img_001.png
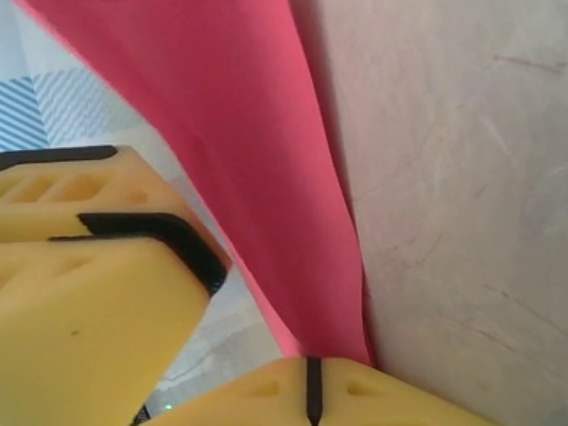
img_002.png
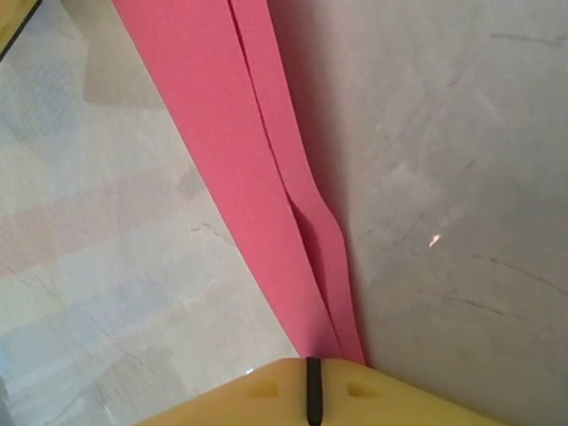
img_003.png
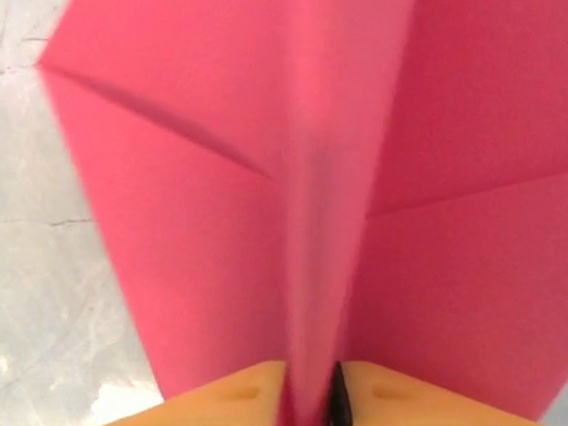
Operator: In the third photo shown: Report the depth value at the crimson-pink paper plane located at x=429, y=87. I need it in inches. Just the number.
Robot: 3.4
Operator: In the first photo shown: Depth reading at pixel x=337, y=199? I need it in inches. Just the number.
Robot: 3.3
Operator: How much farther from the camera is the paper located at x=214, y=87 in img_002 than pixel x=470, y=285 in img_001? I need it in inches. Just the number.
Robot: 1.0
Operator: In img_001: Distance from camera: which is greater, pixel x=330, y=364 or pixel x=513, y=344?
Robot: pixel x=330, y=364
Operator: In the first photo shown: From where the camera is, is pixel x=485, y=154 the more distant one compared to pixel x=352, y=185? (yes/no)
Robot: No
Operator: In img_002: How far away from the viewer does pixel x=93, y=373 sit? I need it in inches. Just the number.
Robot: 8.1
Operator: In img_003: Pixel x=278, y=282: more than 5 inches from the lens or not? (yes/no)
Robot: No
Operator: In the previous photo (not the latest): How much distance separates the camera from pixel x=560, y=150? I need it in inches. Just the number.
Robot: 2.2
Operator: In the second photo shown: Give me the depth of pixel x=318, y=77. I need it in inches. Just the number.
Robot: 3.0
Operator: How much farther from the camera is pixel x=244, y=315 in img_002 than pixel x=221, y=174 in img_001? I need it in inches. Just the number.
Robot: 0.9
